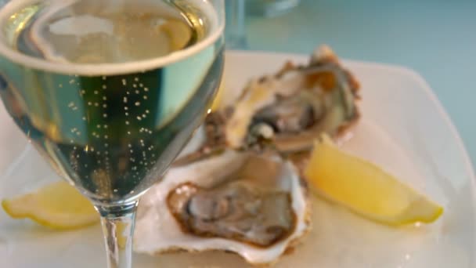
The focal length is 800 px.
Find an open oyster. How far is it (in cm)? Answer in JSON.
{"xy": [286, 109], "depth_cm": 41.0}
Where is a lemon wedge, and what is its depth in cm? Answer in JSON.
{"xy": [366, 187], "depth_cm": 34.1}
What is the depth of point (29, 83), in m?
0.233
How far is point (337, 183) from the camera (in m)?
0.344
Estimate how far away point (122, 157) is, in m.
0.243
